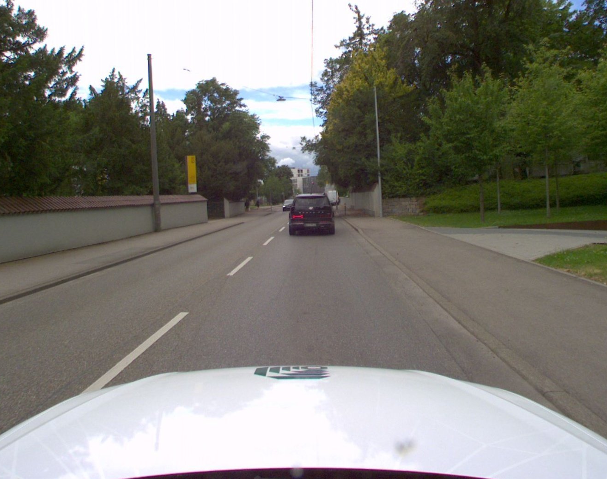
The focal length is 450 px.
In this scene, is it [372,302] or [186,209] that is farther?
[186,209]

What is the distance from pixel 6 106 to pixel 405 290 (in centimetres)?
1091

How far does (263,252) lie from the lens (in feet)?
43.7

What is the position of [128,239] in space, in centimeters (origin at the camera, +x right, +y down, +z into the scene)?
(-799, -1, 2020)

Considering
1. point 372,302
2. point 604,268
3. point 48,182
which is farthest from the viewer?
point 48,182

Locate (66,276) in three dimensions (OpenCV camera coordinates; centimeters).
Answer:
(-537, 82, 1006)

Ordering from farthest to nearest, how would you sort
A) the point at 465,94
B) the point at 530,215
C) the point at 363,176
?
the point at 363,176 → the point at 530,215 → the point at 465,94

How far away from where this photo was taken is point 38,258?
44.3 ft

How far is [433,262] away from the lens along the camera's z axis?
10.1m

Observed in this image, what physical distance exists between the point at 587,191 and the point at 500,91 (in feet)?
39.9

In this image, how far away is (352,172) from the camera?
30563mm

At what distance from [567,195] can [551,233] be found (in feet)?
41.8

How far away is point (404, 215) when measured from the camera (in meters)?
27.9

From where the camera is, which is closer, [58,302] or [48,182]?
[58,302]

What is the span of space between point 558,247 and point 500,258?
224 cm

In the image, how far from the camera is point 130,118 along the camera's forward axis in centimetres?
2805

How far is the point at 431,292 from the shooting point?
7130mm

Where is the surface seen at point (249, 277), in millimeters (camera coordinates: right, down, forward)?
(-1075, 720, 8909)

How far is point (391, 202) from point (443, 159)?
4.09 m

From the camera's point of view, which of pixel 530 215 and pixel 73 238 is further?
pixel 530 215

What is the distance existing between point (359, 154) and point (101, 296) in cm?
2796

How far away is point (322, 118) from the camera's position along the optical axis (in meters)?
35.8

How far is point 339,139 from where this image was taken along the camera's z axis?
1209 inches
